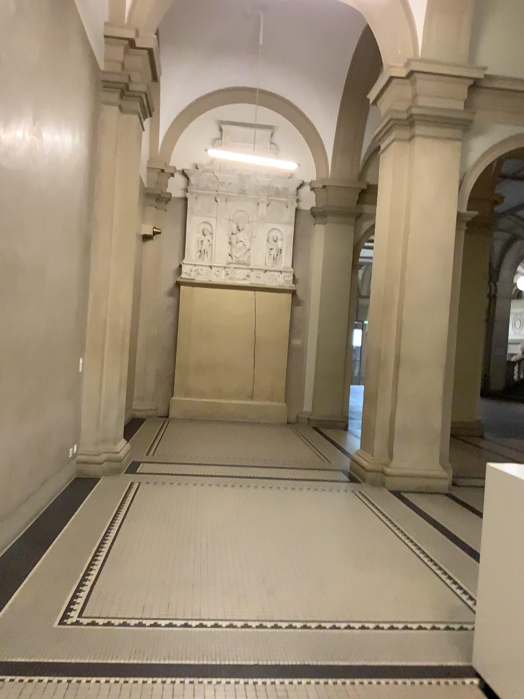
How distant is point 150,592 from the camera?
11.1ft

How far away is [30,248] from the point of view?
394cm

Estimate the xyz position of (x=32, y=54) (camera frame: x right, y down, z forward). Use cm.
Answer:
(-153, -195, 388)

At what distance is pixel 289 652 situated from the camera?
2.83 meters

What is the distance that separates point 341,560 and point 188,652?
161cm

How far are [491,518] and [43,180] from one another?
3572mm

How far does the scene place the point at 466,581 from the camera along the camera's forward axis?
3875mm

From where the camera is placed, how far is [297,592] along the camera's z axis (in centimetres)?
351

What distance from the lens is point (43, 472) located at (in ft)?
15.5

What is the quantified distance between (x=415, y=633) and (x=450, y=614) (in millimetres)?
385

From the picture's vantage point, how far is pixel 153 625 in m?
3.01

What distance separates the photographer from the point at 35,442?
441 centimetres

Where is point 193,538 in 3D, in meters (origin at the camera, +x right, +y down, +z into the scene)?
(-0.52, 1.42, 4.34)

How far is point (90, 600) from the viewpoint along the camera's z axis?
322 centimetres

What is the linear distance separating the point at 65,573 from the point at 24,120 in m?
2.84

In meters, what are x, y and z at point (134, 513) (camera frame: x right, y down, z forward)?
(-1.06, 1.36, 4.78)
